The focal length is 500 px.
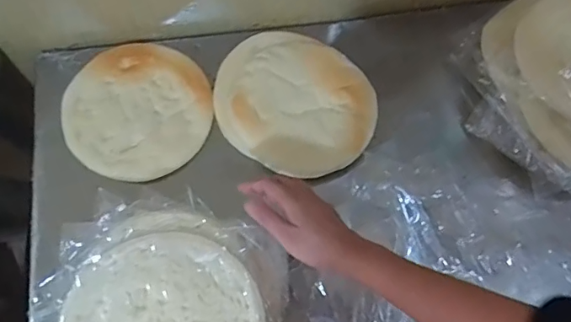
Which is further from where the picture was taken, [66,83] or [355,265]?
[66,83]

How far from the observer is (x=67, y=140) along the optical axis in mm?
675

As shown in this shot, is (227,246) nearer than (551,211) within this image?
Yes

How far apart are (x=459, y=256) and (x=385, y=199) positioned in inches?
5.09

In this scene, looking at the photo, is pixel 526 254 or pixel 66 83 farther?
pixel 66 83

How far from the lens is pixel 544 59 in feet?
2.056

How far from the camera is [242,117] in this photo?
0.675 metres

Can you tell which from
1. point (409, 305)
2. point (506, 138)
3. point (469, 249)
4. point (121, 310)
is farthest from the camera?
point (506, 138)

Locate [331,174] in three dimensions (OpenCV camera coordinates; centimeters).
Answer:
(6.2, 1.8, 67.7)

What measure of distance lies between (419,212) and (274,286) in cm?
19.7

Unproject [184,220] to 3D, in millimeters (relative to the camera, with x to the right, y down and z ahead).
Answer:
(-112, 66, 554)

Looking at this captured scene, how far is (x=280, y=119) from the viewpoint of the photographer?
67.5cm

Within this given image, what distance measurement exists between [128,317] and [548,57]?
0.579m

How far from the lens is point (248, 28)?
0.761m

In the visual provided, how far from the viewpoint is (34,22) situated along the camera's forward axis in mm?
737

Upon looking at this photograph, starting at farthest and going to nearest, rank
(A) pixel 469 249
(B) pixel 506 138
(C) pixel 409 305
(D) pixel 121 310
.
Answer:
(B) pixel 506 138 > (A) pixel 469 249 > (D) pixel 121 310 > (C) pixel 409 305

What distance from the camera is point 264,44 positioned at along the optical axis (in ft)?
2.388

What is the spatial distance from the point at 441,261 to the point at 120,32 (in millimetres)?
563

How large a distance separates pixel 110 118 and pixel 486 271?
0.534 m

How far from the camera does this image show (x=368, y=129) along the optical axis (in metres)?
0.682

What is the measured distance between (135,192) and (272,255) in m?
0.210

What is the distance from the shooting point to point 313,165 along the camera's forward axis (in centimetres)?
67.3

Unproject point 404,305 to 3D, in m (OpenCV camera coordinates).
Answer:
(0.103, 0.125, 0.432)
